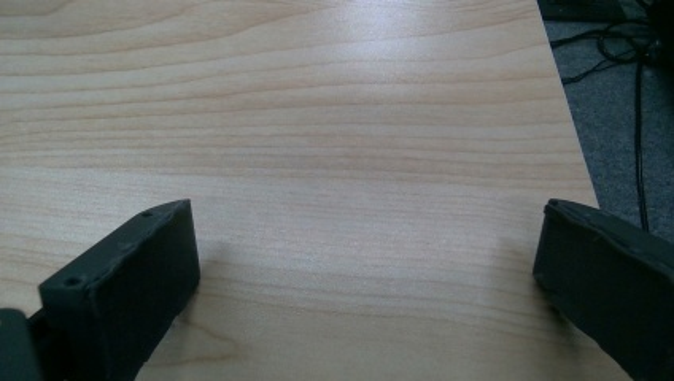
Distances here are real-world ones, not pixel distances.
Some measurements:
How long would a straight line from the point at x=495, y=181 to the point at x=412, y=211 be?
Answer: 2.9 centimeters
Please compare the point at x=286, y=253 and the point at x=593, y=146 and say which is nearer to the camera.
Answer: The point at x=286, y=253
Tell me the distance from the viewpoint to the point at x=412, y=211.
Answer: 10.4 centimeters
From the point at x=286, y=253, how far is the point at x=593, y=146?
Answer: 114.0 centimeters
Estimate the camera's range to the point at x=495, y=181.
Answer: 10.8 centimeters
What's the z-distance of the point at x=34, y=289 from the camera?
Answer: 9.5 centimeters
